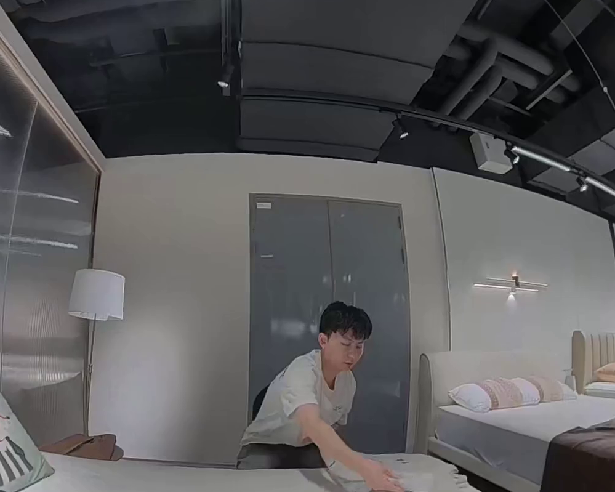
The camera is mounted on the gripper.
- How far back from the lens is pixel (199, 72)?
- 128.6 in
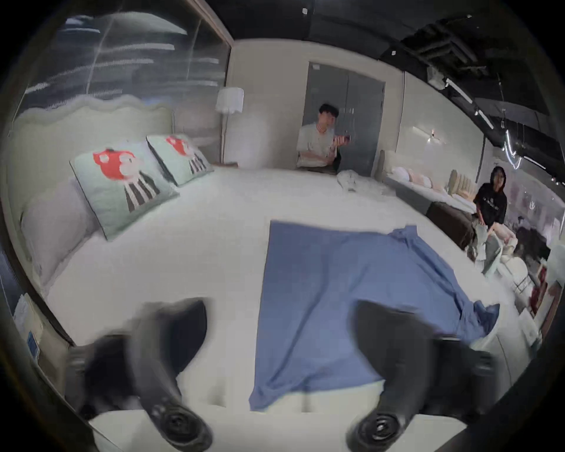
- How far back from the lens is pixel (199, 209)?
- 22.9 in
